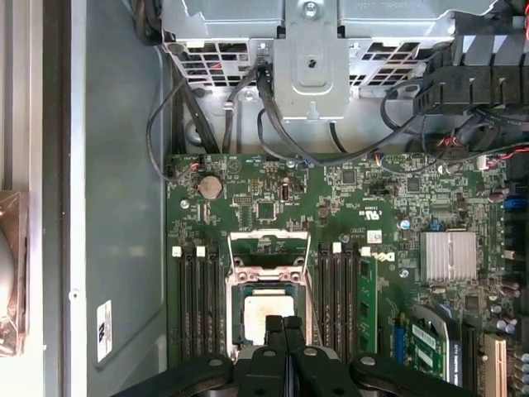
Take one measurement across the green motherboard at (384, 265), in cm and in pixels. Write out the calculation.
Actual size: about 30.0 cm
Edges: (168, 265), (503, 265)
Apparent size = 503 - 168 = 335 px
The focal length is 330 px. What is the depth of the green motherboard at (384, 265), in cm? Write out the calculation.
Distance from the camera = focal length * actual size / apparent size = 330 * 30.0 / 335 = 29.6 cm
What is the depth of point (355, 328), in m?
0.287
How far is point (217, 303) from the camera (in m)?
0.288
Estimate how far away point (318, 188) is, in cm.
29.2
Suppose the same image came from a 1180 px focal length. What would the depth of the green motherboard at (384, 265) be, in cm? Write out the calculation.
Distance from the camera = focal length * actual size / apparent size = 1180 * 30.0 / 335 = 105.7 cm
